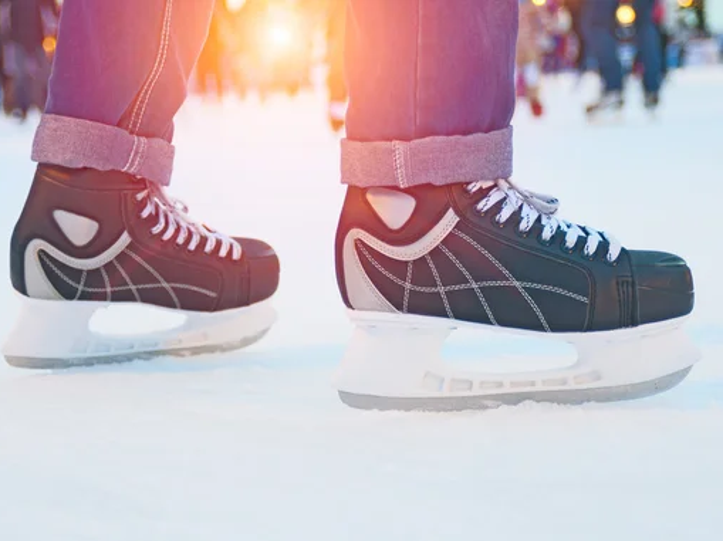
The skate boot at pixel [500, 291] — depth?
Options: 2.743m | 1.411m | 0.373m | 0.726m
1.411m
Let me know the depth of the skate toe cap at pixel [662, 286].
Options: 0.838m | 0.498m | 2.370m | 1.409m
1.409m
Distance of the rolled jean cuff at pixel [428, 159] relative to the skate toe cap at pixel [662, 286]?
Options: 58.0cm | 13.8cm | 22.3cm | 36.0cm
22.3cm
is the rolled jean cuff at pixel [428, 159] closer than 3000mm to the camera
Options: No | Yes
Yes
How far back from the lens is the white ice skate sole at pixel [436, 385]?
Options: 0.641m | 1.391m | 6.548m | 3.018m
1.391m
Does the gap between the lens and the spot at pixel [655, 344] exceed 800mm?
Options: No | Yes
Yes
